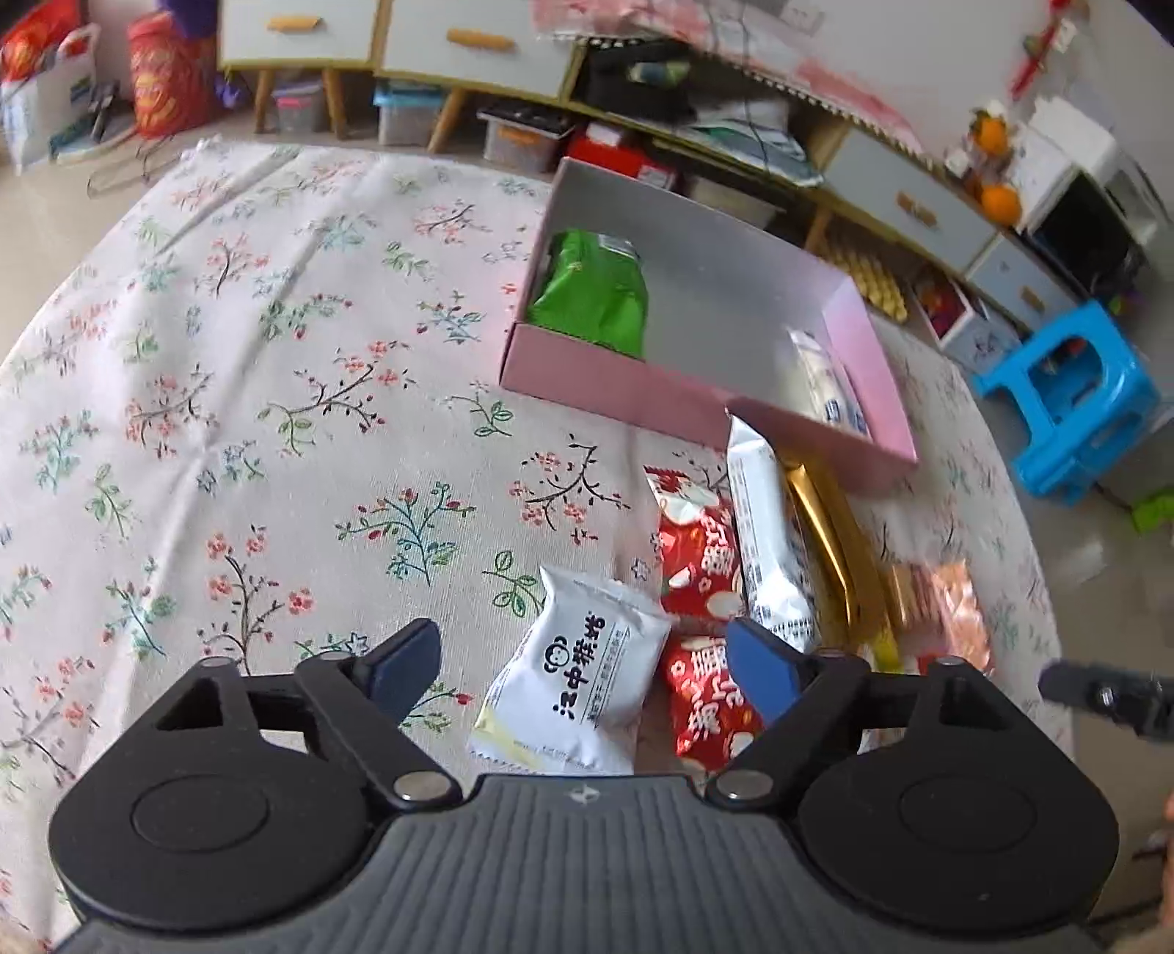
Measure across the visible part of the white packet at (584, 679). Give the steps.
Physical size ≈ 5.1 cm
Endpoints: (512, 659), (644, 696)
Size in the image = sqrt((644 - 512)^2 + (696 - 659)^2) = 137 px
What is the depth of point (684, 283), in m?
0.365
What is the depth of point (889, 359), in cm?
42.0
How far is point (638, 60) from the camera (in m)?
0.726
